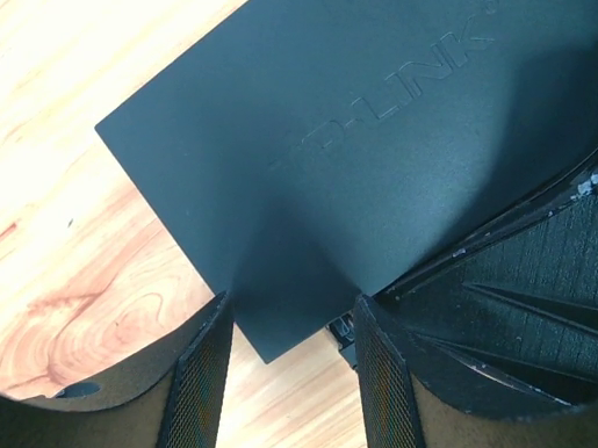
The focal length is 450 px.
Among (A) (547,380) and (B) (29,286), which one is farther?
(B) (29,286)

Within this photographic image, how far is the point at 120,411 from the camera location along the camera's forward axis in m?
0.053

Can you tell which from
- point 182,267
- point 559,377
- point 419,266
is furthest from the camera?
point 182,267

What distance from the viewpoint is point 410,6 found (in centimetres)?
14.0

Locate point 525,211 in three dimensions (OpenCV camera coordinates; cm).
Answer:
(6.6, -0.4, 13.2)

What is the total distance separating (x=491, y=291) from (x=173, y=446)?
101 mm

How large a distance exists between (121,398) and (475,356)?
0.110 meters

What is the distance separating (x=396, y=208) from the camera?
144 millimetres

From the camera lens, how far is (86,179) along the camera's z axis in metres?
0.178

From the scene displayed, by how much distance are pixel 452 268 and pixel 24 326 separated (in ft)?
0.566

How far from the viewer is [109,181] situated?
0.581ft

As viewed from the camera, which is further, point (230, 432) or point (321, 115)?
point (230, 432)

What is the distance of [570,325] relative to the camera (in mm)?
122

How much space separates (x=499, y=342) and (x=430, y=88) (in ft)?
0.262

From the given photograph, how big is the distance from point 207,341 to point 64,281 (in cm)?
11.0

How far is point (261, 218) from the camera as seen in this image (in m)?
0.147

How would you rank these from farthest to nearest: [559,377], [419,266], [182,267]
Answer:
[182,267] > [419,266] > [559,377]

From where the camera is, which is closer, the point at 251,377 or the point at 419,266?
the point at 419,266

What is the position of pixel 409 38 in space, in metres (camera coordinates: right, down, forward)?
(0.034, -0.057, 0.141)

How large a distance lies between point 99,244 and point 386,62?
12.8 centimetres

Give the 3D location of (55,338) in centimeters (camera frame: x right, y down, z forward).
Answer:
(-10.3, 4.8, 18.7)

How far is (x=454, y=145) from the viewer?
141 mm

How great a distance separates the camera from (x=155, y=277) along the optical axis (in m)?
0.180
